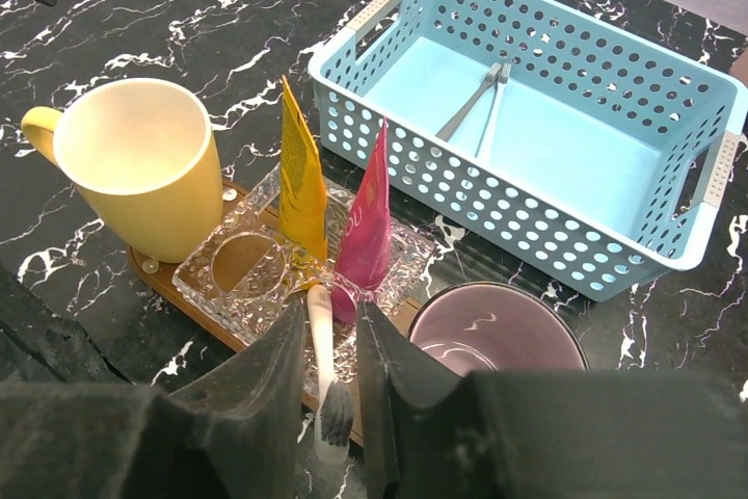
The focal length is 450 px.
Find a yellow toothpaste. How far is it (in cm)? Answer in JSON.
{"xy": [304, 191], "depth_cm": 20.2}
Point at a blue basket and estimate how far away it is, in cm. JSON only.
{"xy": [616, 111], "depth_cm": 42.4}
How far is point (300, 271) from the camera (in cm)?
23.2
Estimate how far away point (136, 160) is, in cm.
27.2
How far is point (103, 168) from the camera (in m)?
0.253
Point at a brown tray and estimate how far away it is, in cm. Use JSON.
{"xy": [157, 280], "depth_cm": 31.0}
